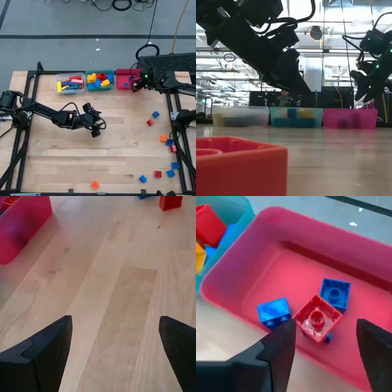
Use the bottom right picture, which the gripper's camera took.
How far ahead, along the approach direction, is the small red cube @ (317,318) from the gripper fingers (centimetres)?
4.5 cm.
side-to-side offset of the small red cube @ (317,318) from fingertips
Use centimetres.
0.4 cm to the left.
